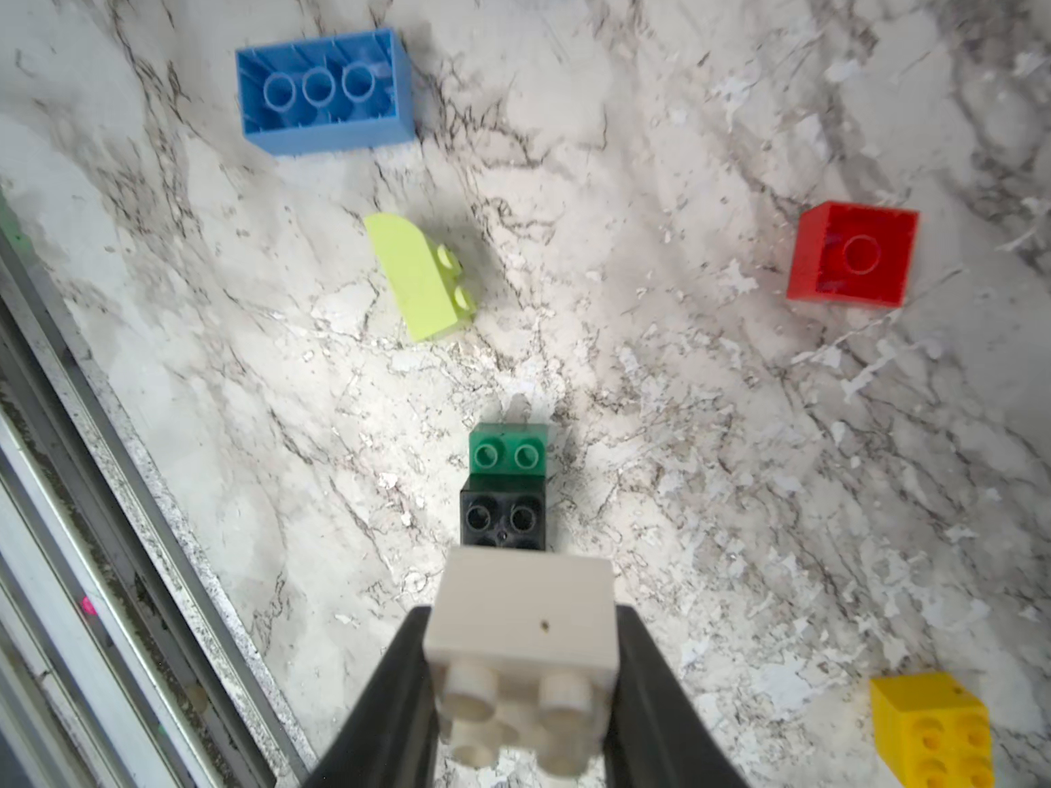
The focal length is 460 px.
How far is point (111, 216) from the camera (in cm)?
21.3
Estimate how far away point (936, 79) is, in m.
0.176
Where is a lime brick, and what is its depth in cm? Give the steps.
Location: (422, 283)
Edge pixels: (389, 283), (453, 256)
Size in the image = √((453 - 389)² + (283 - 256)²) = 69 px
Actual size ≈ 2.6 cm
Distance = focal length × actual size / size in the image = 460 × 2.6 / 69 = 17.3 cm
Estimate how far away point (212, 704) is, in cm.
24.9
